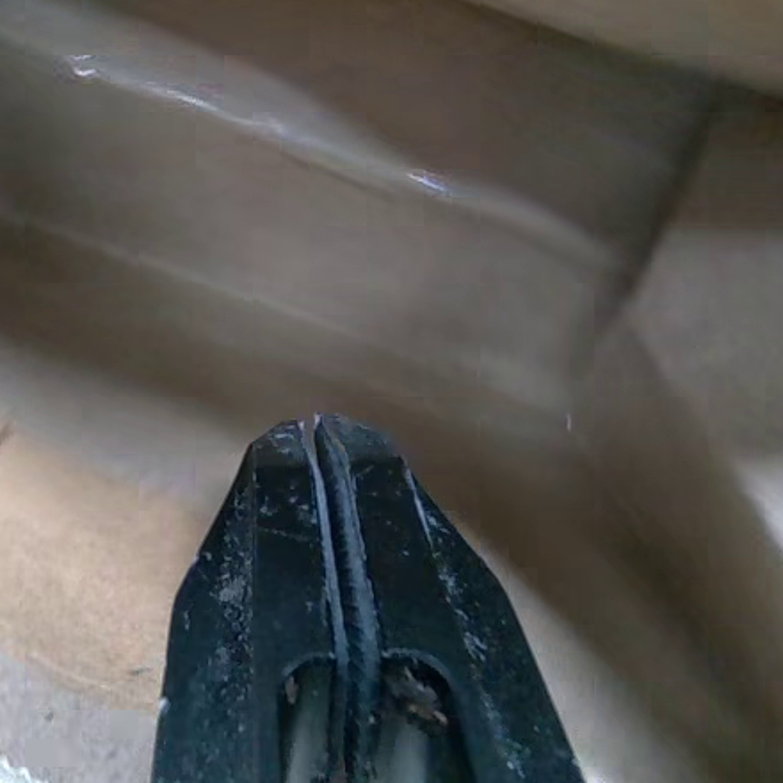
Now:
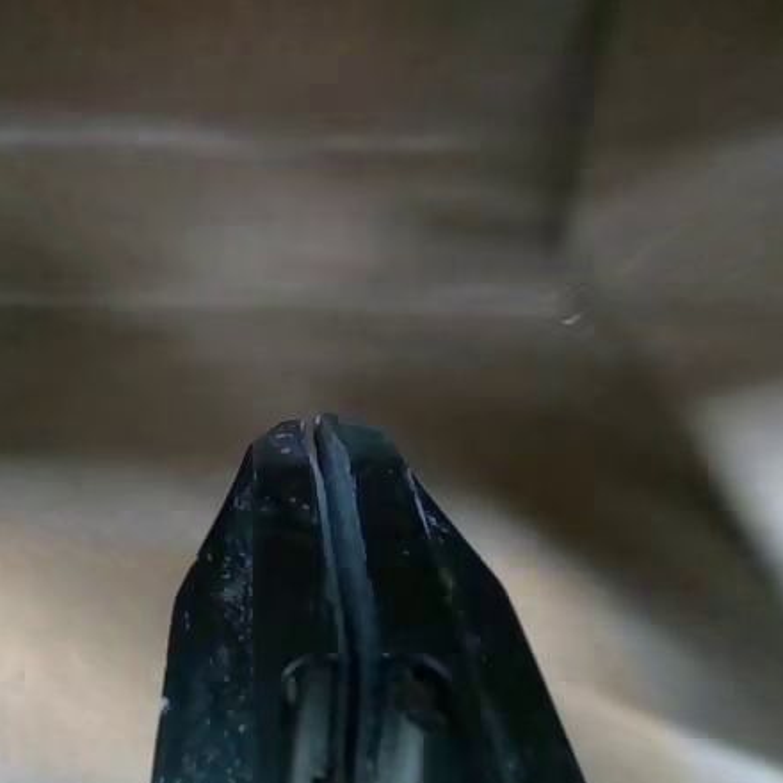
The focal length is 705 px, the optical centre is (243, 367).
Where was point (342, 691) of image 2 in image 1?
on the gripper
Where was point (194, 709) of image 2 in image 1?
on the gripper
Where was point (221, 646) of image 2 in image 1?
on the gripper
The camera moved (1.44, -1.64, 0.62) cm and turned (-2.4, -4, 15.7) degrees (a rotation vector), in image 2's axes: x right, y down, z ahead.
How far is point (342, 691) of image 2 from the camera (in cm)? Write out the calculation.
In image 1: it moves with the camera, so can't triangulate
Depth by eye ≈ 6.0 cm
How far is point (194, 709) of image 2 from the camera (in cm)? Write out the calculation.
In image 1: it moves with the camera, so can't triangulate
Depth by eye ≈ 5.9 cm
